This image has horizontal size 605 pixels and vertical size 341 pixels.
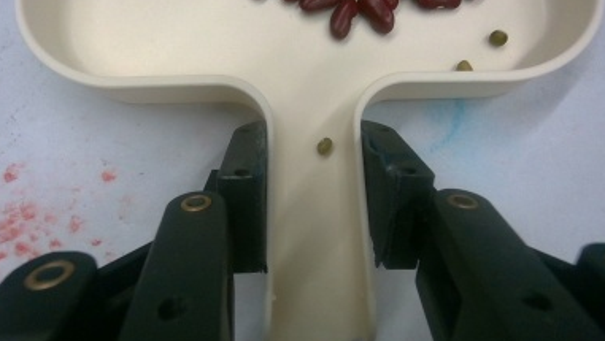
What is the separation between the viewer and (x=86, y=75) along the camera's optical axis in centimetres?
8.5

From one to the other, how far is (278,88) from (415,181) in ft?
0.190

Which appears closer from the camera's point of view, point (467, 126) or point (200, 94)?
point (200, 94)

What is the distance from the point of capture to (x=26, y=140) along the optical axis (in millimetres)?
113

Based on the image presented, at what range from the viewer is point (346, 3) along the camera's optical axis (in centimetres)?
10.8

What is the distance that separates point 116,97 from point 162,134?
0.068 feet

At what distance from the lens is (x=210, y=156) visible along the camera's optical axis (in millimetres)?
112

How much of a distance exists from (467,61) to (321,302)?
86 mm

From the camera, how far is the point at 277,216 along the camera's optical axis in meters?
0.096

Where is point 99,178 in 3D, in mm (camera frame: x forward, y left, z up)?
(110, 66, -3)

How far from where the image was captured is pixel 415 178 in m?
0.062

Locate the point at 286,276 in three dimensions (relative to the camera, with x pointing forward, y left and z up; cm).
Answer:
(9.4, 0.4, -2.9)

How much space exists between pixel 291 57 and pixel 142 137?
0.182 feet

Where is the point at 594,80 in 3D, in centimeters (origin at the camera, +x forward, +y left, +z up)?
(11.8, -9.8, 3.0)

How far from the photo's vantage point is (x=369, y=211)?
0.079 m

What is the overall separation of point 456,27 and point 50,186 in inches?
5.56

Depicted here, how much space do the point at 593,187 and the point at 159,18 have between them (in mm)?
148

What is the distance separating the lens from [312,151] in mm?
101

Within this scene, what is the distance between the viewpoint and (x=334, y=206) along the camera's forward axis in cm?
9.7
